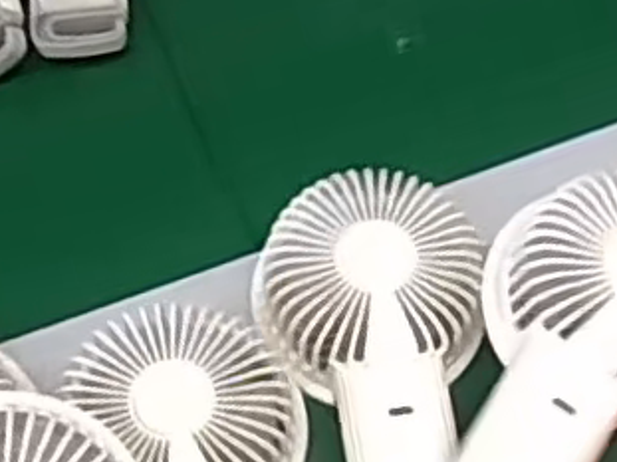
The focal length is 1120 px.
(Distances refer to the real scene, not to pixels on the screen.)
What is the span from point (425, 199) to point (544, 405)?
98 mm

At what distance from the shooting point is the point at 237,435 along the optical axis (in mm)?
376

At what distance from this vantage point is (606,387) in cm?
36.0

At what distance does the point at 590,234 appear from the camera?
379mm

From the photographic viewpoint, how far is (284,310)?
0.405 m

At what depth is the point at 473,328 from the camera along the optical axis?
40.6 centimetres

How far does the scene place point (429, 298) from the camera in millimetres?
399

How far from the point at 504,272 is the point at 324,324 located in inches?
2.65

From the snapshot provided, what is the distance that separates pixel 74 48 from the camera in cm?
48.7

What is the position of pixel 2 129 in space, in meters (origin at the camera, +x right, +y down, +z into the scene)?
(-0.132, -0.043, 0.501)

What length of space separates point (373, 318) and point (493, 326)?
43 mm

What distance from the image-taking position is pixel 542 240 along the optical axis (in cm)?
37.8

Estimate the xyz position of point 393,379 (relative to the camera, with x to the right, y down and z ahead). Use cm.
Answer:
(3.0, 5.2, 38.8)

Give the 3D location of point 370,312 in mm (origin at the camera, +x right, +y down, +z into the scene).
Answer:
(22, 29, 396)

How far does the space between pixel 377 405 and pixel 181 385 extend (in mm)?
69

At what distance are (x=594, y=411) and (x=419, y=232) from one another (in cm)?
9.4

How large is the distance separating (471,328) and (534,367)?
0.046 metres

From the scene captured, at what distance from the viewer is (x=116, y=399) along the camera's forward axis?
1.222 ft
